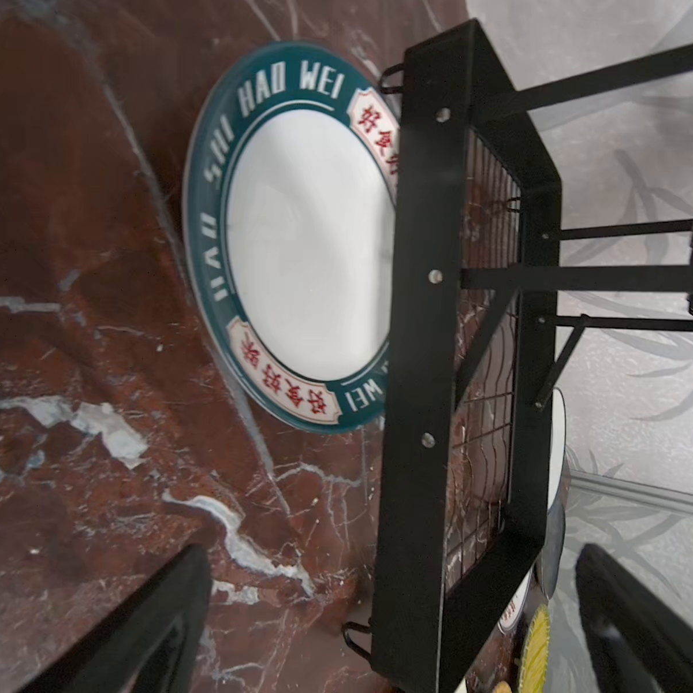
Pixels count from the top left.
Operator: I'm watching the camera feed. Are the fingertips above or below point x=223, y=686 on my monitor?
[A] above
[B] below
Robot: A
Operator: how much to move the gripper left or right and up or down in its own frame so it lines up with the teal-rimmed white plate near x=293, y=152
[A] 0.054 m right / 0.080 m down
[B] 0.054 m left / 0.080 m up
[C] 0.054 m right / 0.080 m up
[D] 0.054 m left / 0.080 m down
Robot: B
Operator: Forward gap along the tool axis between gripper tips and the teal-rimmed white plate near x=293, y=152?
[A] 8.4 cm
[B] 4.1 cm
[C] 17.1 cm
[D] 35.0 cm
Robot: C
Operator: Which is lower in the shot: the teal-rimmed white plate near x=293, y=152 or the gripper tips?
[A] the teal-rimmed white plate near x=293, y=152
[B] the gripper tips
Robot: B
